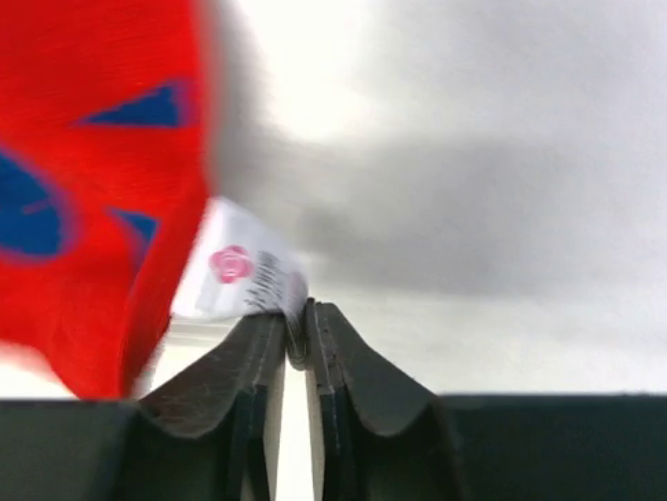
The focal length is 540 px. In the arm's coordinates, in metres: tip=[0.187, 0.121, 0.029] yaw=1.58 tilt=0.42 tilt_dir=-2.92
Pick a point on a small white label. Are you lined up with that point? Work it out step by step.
Small white label: at (234, 268)
Going straight down, the gripper lands at: (285, 305)
Gap right in the image ≈ -0.014 m
Gap up in the image ≈ 0.010 m
Image right, in the arm's axes = (cos(yaw), sin(yaw)) = (cos(1.58), sin(1.58)) = (-0.009, 1.000)
Image up, in the arm's axes = (-sin(yaw), cos(yaw)) = (-1.000, -0.009)
Move = gap right × image right + gap up × image up = -0.014 × (-0.009, 1.000) + 0.010 × (-1.000, -0.009) = (-0.010, -0.014) m
New position = tip + move = (0.187, 0.121) + (-0.010, -0.014) = (0.177, 0.107) m
Length of the move = √((-0.010)² + (-0.014)²) = 0.017 m
Lined up (within 0.02 m)? 0.017 < 0.02, so yes
